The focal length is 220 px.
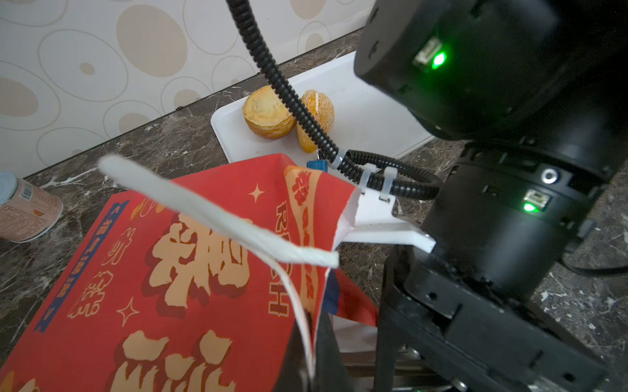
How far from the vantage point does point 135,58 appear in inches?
15.38

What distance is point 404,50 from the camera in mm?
73

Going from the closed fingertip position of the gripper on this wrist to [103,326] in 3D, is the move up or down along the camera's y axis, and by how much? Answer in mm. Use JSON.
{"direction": "down", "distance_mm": 38}

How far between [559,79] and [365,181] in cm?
8.1

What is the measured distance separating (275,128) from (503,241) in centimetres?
31.0

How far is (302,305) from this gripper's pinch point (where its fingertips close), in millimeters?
17

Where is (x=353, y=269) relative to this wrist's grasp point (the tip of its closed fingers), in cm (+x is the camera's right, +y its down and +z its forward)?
(5.3, 3.4, 18.2)

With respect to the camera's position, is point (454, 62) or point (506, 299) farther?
point (506, 299)

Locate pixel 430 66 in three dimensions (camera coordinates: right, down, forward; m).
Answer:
(0.040, -0.041, 0.073)

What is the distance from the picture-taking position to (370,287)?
0.264 metres

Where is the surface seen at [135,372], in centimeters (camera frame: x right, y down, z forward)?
(-10.8, 10.1, 13.4)

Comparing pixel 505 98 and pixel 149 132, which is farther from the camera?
pixel 149 132

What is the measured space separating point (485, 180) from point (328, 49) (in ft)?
1.758

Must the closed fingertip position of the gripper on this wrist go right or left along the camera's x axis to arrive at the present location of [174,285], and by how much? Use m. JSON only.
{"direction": "left", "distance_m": 0.097}

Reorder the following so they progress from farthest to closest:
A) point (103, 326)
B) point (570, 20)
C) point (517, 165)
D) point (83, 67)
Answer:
1. point (83, 67)
2. point (103, 326)
3. point (517, 165)
4. point (570, 20)

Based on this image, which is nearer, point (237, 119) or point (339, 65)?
point (237, 119)

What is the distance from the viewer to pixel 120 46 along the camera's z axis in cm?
37.0

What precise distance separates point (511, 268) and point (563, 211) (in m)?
0.029

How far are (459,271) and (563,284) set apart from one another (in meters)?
0.286

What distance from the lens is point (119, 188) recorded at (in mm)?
357

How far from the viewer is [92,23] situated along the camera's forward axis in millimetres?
337

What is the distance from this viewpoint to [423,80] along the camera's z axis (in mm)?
78

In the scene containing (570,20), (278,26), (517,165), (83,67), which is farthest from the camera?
(278,26)

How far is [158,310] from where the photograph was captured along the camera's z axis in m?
0.151

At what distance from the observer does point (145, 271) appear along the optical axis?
175mm

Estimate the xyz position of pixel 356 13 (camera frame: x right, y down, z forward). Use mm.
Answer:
(118, -449, 577)

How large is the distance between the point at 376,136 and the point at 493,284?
1.034 ft
